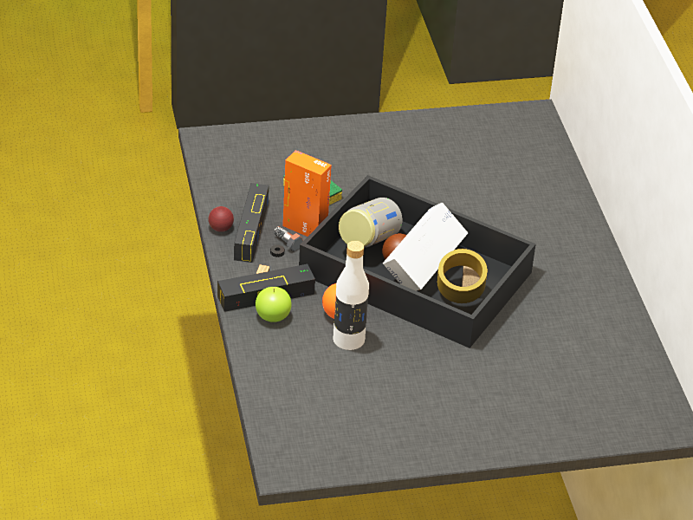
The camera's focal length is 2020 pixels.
For the box at column 306, row 192, the width is nine centimetres.
From the lens, the roll of tape at column 462, row 260 is about three hundred ninety-one centimetres away.
A grasp on the roll of tape at column 462, row 260 requires a jaw opening of about nine centimetres.
